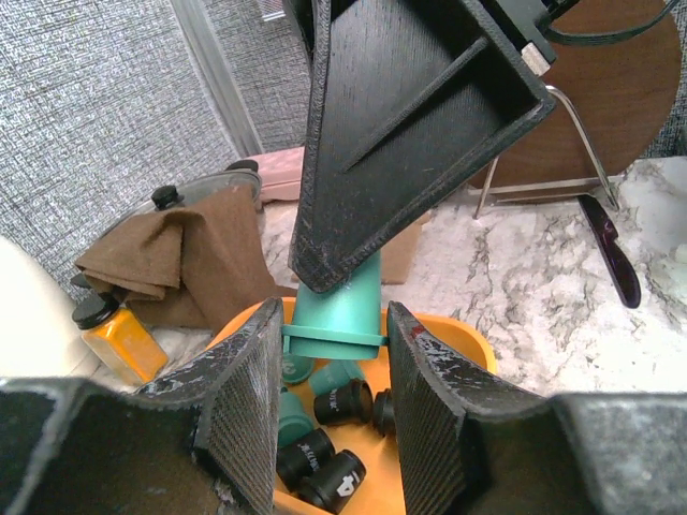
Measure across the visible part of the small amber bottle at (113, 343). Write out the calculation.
Physical size ≈ 5.1 cm
Edges: (99, 356), (138, 322)
Apparent size = √((138 - 99)² + (356 - 322)²) = 52 px
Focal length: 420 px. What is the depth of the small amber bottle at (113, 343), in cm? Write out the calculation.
Depth = focal length × physical size / apparent size = 420 × 5.1 / 52 = 41.2 cm
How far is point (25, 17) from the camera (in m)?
0.560
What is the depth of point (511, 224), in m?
0.501
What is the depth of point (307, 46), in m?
0.174
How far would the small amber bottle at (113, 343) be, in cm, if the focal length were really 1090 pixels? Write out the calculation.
Depth = focal length × physical size / apparent size = 1090 × 5.1 / 52 = 106.9 cm
